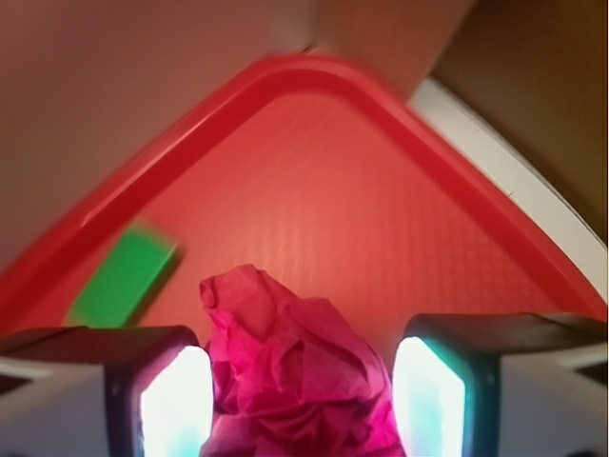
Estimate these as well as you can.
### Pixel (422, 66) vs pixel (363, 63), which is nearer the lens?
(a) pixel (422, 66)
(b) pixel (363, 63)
(a)

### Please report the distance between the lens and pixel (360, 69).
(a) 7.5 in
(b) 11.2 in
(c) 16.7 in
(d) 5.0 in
(a)

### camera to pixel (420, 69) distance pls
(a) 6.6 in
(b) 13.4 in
(a)

